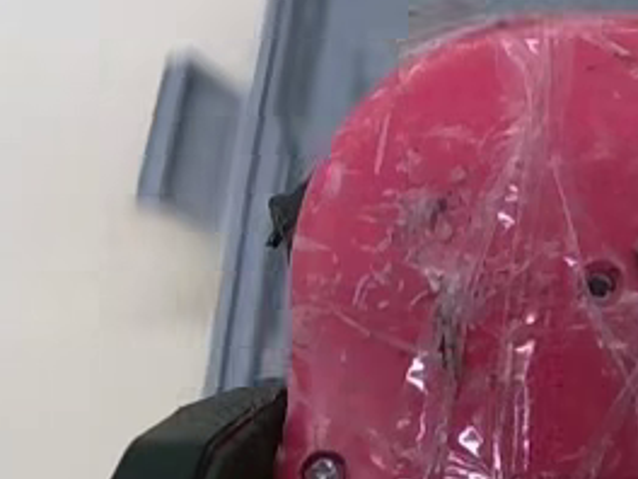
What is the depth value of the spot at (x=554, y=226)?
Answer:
About 8.6 centimetres.
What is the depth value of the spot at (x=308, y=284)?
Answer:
About 9.2 centimetres.
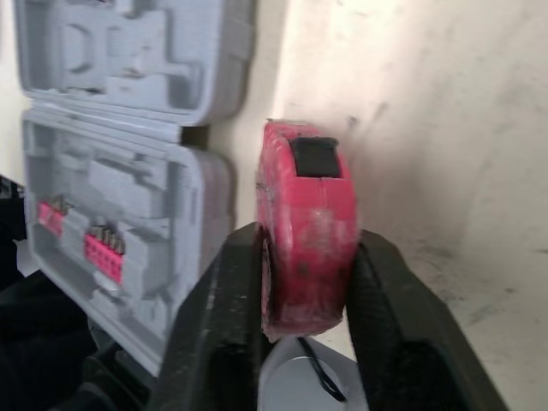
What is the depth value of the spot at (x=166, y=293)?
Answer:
About 18.0 centimetres.
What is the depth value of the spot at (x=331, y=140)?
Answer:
About 8.3 centimetres.
